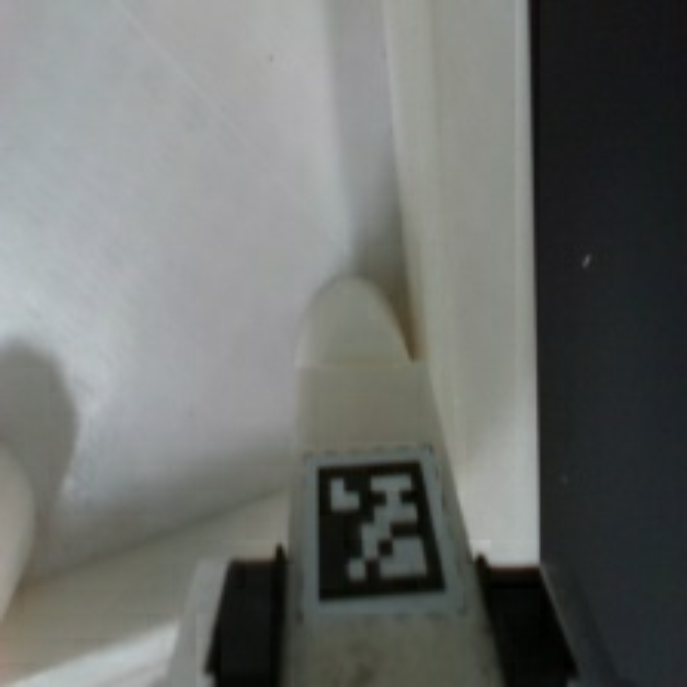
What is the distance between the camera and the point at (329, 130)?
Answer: ~5.1 inches
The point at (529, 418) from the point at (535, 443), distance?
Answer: ~0.2 inches
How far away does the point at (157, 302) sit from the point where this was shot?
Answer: ~5.3 inches
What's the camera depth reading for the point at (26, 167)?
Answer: ~4.9 inches
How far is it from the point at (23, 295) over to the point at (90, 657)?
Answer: ~2.3 inches
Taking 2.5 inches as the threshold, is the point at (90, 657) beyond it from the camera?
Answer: Yep
